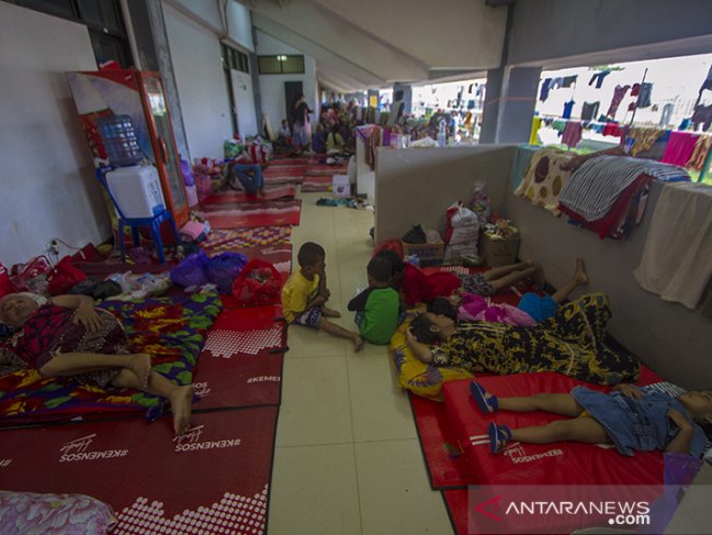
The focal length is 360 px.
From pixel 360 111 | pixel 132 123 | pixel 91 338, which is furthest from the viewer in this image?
pixel 360 111

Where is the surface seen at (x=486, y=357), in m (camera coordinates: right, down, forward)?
(0.80, 0.55, 2.23)

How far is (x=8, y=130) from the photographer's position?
295 centimetres

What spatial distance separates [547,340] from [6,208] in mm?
4280

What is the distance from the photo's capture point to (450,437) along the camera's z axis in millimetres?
1910

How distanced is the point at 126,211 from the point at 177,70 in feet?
12.3

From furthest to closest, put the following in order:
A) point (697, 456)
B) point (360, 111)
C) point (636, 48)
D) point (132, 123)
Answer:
point (360, 111), point (132, 123), point (636, 48), point (697, 456)

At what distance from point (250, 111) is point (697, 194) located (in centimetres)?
1191

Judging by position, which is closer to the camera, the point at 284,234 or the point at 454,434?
the point at 454,434

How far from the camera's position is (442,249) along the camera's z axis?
12.4 feet

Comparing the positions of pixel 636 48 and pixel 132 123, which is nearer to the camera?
pixel 636 48

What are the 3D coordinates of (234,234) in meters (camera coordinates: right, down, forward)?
(-1.64, -0.44, 4.77)

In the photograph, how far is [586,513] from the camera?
1444 millimetres

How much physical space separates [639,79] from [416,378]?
10.8 ft

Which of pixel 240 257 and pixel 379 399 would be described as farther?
pixel 240 257

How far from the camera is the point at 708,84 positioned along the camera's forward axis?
8.52ft

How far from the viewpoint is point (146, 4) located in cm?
482

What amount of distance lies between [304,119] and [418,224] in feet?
27.3

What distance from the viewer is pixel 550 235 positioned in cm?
328

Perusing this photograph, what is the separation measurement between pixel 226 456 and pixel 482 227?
3.19 meters

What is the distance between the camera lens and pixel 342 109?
13570mm

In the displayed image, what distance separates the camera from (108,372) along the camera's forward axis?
2082 millimetres

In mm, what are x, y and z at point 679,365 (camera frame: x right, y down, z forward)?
(1881, 569, 2134)
